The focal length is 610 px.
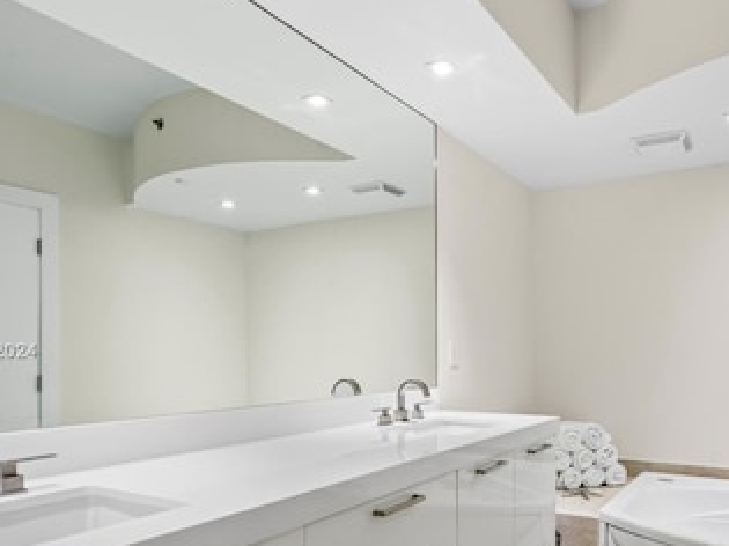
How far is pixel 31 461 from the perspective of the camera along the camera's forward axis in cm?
129

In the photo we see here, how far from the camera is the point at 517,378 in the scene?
3258 millimetres

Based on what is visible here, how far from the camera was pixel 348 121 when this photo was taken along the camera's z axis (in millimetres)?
2278

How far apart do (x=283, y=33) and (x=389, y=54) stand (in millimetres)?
342

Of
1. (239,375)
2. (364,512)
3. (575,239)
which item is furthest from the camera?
(575,239)

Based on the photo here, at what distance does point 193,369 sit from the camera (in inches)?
68.7

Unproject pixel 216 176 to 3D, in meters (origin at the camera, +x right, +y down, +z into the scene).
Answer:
(-0.39, -0.25, 1.85)

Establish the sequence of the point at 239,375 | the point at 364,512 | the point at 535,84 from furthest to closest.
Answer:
1. the point at 535,84
2. the point at 239,375
3. the point at 364,512

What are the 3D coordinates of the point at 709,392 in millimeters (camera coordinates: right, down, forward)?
(1790, 610, 2822)

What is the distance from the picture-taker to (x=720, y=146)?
2744 mm

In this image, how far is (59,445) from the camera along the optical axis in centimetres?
142

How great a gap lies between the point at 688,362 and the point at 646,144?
44.9 inches

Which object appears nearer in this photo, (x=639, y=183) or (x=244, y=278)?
(x=244, y=278)

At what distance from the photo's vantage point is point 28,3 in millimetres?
1519

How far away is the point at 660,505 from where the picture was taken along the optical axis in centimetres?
250

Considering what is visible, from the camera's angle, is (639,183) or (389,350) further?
(639,183)

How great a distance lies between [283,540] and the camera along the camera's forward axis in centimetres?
109

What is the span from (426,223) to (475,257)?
18.4 inches

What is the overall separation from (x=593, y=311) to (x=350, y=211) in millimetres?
1732

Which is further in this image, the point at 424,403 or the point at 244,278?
the point at 424,403

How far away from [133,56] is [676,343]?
8.82ft

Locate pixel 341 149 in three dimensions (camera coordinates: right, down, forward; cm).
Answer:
(-6, -42, 226)

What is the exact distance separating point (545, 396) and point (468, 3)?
2308 millimetres
